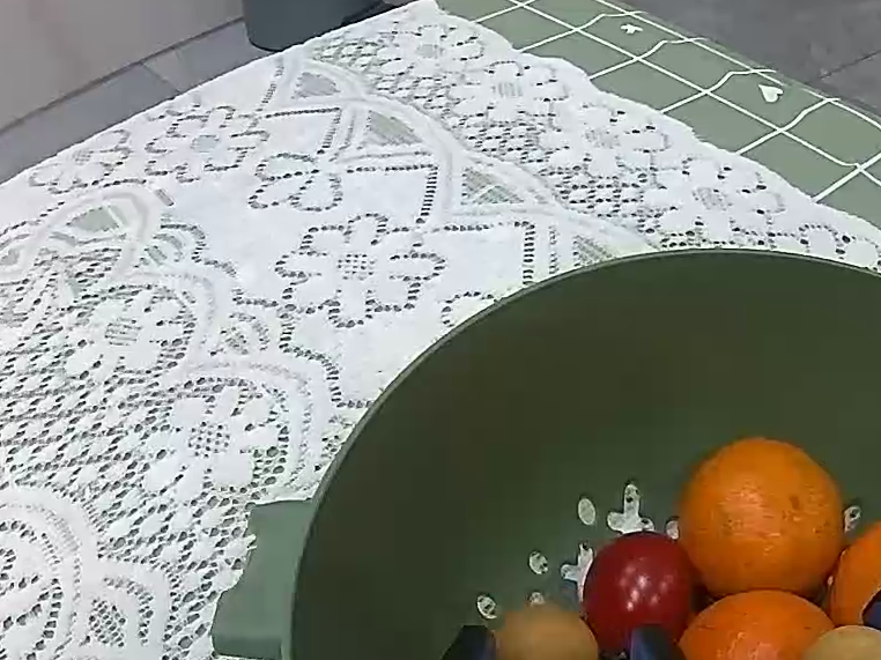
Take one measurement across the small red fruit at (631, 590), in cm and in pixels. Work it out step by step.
True size: about 3.0 cm
Endpoints: (581, 603), (694, 575)
Size in pixels = sqrt((694 - 581)^2 + (603 - 575)^2) = 116 px
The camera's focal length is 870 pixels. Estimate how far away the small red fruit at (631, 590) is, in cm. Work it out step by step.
Depth = focal length * true size / size in pixels = 870 * 3.0 / 116 = 22.5 cm
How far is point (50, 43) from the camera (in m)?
1.112
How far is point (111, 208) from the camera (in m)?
0.351
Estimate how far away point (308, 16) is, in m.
1.254
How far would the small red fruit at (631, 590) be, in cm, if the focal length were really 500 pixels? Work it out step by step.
Depth = focal length * true size / size in pixels = 500 * 3.0 / 116 = 12.9 cm
